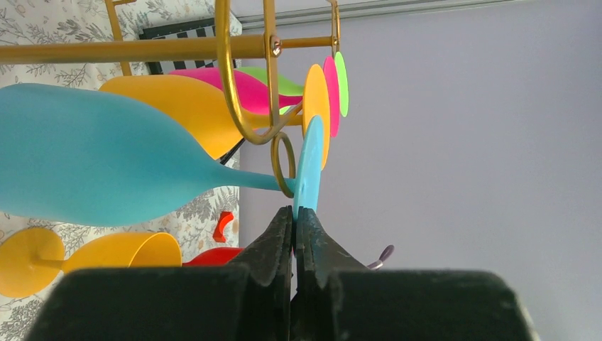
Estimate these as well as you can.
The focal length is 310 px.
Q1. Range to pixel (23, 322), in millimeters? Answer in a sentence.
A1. Measured from the camera, pixel (23, 322) is 336 millimeters away.

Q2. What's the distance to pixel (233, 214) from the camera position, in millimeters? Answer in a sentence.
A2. Measured from the camera, pixel (233, 214) is 842 millimeters away.

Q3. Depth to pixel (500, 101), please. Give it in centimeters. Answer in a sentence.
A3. The camera sees pixel (500, 101) at a depth of 74.6 centimeters.

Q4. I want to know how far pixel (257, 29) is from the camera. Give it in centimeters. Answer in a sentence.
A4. Seen from the camera, pixel (257, 29) lies at a depth of 89.1 centimeters.

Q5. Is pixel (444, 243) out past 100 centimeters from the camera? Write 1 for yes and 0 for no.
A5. 0

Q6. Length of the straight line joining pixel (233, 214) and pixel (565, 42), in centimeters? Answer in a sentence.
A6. The Euclidean distance from pixel (233, 214) to pixel (565, 42) measures 92.4 centimeters.

